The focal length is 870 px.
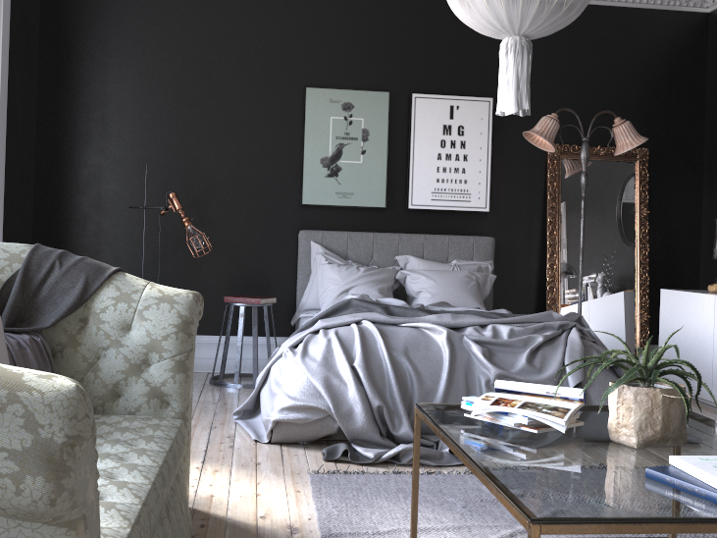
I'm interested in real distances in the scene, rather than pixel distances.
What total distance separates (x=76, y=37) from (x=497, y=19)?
15.5 feet

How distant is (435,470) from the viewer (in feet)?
15.1

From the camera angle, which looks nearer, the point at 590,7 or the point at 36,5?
the point at 36,5

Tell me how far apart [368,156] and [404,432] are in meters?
3.54

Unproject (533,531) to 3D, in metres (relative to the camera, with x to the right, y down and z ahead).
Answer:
(0.40, 0.59, 1.99)

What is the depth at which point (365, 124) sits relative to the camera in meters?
7.86

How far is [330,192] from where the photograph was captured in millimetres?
7845

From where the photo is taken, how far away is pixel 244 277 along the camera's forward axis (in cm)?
782

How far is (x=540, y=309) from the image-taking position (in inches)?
321

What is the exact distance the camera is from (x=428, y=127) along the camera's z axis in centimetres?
793

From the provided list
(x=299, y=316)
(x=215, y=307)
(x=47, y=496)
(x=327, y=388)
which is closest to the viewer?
(x=47, y=496)

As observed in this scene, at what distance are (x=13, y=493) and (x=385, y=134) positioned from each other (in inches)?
267

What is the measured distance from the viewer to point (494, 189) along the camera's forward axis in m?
8.07

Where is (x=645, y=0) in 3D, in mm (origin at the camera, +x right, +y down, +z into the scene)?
(2717, -2536, 8145)

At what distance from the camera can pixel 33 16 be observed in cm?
736

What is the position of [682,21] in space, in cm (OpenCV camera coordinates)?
(309, -237, 824)

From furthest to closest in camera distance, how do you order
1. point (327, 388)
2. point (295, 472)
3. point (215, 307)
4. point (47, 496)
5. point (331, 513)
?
point (215, 307) → point (327, 388) → point (295, 472) → point (331, 513) → point (47, 496)

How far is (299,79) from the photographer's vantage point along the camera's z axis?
783cm

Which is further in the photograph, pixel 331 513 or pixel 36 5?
pixel 36 5

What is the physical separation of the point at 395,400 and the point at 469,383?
0.51 metres

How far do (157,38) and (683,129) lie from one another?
4975mm

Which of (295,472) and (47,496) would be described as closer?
(47,496)

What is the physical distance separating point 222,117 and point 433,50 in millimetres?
2027
